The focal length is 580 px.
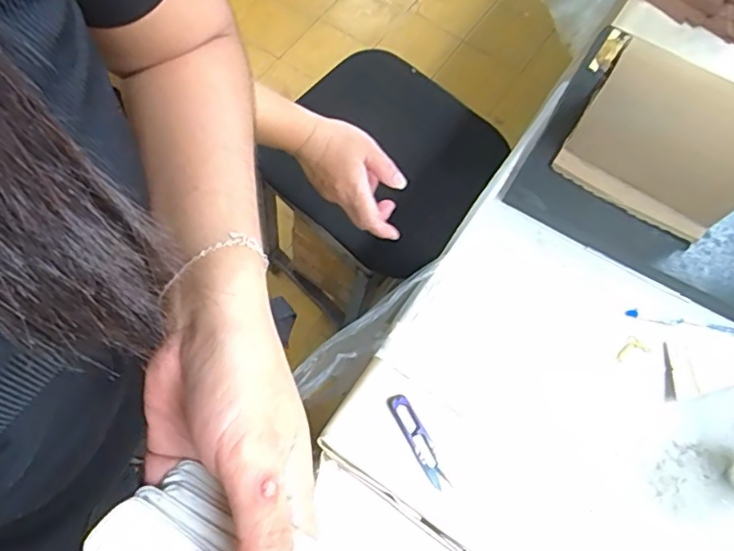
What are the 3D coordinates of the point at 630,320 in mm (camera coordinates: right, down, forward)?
(279, 47, 635)

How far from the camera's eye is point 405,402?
57.1cm

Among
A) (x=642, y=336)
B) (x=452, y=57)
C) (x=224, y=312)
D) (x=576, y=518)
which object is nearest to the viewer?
(x=224, y=312)

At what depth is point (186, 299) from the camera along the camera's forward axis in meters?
0.240

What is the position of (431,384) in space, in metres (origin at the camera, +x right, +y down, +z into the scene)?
(0.064, 0.109, 0.585)

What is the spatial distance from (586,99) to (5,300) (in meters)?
0.697

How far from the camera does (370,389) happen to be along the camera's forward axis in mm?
581

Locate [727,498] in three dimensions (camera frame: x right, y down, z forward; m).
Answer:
(0.341, 0.211, 0.574)

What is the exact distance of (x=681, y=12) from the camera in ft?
2.723

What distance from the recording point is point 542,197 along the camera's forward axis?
0.671 metres

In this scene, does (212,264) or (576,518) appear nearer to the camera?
(212,264)

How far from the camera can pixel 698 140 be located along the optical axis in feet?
1.998

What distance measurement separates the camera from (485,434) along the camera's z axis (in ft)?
1.882

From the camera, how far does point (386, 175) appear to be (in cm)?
59.2

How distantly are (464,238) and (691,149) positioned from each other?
0.241 metres

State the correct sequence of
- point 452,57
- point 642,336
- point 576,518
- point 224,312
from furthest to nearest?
point 452,57 > point 642,336 > point 576,518 > point 224,312

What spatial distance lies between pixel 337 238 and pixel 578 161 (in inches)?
15.69

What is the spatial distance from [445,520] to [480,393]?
0.415 feet

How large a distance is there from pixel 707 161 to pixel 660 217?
2.78 inches

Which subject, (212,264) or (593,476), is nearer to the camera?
(212,264)

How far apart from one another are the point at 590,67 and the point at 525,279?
0.313m

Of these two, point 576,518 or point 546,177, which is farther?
point 546,177

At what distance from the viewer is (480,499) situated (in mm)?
552
